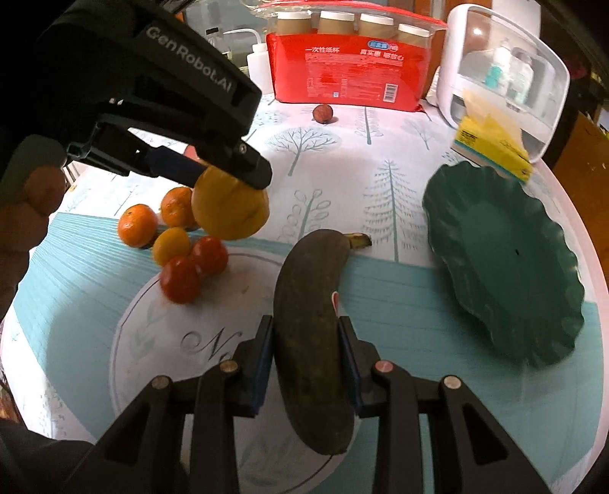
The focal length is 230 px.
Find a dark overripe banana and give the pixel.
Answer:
(310,334)

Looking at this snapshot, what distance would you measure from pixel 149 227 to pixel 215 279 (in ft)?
0.30

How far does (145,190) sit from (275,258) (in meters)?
0.22

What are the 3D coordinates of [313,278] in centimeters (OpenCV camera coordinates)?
(0.4, 0.8, 11.7)

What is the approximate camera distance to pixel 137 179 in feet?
0.87

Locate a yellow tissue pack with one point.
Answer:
[494, 148]

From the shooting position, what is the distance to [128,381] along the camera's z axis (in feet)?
0.41

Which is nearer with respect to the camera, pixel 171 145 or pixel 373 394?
pixel 373 394

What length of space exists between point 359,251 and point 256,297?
3.47 inches

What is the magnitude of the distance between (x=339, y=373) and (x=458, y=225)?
183 mm

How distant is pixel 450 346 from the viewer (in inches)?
5.39

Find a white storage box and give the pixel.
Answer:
(506, 61)

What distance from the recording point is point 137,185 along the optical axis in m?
0.26

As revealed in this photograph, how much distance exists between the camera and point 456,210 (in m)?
0.19

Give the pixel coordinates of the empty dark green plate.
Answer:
[506, 258]

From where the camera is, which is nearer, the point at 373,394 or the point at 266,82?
the point at 373,394

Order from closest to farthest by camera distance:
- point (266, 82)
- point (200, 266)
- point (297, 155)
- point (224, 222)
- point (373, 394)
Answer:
point (373, 394) < point (224, 222) < point (200, 266) < point (297, 155) < point (266, 82)

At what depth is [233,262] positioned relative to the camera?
0.18 metres

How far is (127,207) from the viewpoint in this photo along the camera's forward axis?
234mm

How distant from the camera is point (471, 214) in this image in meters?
0.19

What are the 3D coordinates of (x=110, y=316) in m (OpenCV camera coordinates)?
(-0.182, 0.051, 0.156)
